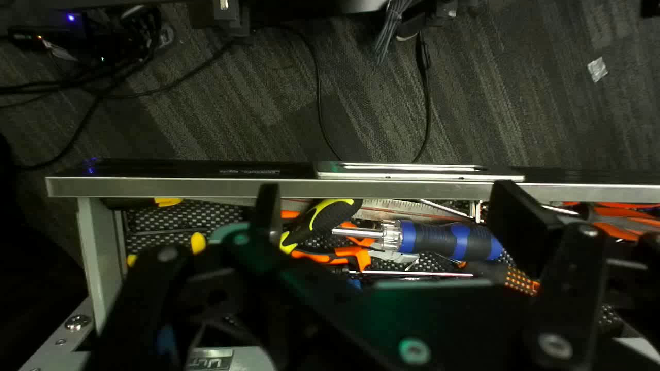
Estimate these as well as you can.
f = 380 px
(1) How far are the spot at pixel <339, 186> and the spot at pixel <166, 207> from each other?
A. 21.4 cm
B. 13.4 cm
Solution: A.
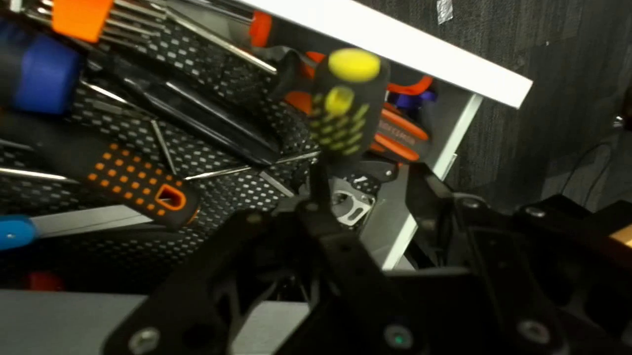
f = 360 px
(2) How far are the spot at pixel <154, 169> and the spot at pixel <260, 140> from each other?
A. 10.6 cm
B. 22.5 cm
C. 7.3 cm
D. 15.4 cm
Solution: C.
